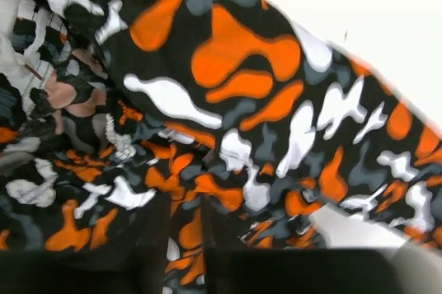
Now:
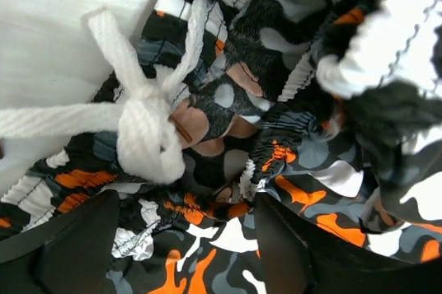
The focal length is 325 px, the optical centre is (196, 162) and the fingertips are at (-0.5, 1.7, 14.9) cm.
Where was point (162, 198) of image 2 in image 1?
[52, 158]
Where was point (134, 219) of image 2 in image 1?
[32, 173]
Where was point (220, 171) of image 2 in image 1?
[92, 130]
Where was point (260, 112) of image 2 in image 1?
[101, 79]
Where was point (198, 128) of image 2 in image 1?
[68, 96]
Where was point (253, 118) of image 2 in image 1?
[98, 84]
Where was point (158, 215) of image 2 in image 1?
[54, 171]
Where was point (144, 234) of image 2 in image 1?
[44, 186]
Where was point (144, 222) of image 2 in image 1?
[41, 176]
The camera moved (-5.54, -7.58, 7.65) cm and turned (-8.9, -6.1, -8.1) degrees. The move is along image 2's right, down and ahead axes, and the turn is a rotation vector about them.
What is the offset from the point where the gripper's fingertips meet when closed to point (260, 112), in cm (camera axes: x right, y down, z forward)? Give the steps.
Match in image 1: (101, 79)
Lens distortion: small
With the camera's turn undone = (101, 79) rotated by (8.9, 6.1, 8.1) degrees = (150, 15)
Shift in x = 150 - 260 = -110 px
Pixels from centre = 150 - 196 = -46 px
Depth = (focal length · move right - pixels from centre · move ahead) / shift = (325 · (-5.54) - (-46) · 7.65) / (-110) = (-1800.5 - (-351.9)) / (-110) = -1448.6 / (-110) = 13.2 cm
Right of the camera = (x - centre x) · depth / focal length = (260 - 196) · 13.2 / 325 = 2.6 cm
Down from the camera = (y - centre y) · depth / focal length = (112 - 162) · 13.2 / 325 = -2.0 cm
Offset = (right, down, depth) - fingertips = (2.6, -2.0, 13.2) - (-0.5, 1.7, 14.9) = (3.1, -3.7, -1.7) cm
Between the fingers? no
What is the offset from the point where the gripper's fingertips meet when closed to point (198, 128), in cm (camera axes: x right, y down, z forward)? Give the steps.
Match in image 1: (68, 96)
Lens distortion: small
With the camera's turn undone = (68, 96) rotated by (8.9, 6.1, 8.1) degrees = (115, 29)
Shift in y = 29 - 128 = -99 px
Pixels from centre = 29 - 162 = -133 px
Depth = (focal length · move down - pixels from centre · move ahead) / shift = (325 · (-7.58) - (-133) · 7.65) / (-99) = (-2463.5 - (-1017.45)) / (-99) = -1446.05 / (-99) = 14.6 cm
Right of the camera = (x - centre x) · depth / focal length = (198 - 196) · 14.6 / 325 = 0.1 cm
Down from the camera = (y - centre y) · depth / focal length = (128 - 162) · 14.6 / 325 = -1.5 cm
Offset = (right, down, depth) - fingertips = (0.1, -1.5, 14.6) - (-0.5, 1.7, 14.9) = (0.6, -3.2, -0.3) cm
Between the fingers? no
